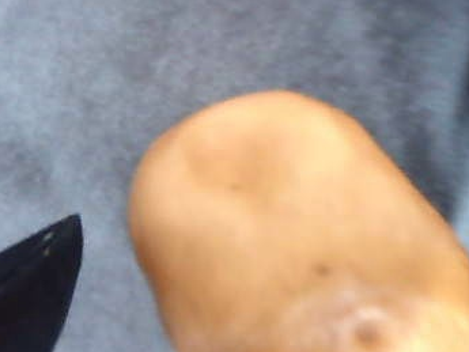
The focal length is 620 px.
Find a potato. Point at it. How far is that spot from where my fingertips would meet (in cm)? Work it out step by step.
Where the fingertips would meet: at (288, 231), depth: about 13.3 cm
Potato: at (322, 303), depth: about 10.7 cm
Ahead = object depth - fingertip depth = 10.7 - 13.3 = -2.6 cm
Right of the fingertips: about 0.6 cm
Down from the fingertips: about 0.7 cm
Total distance = sqrt(ahead^2 + right^2 + down^2) = sqrt((-2.6)^2 + 0.6^2 + 0.7^2) = 2.8 cm
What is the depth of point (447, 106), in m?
0.171
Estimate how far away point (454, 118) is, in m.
0.173
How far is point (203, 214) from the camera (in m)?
0.110
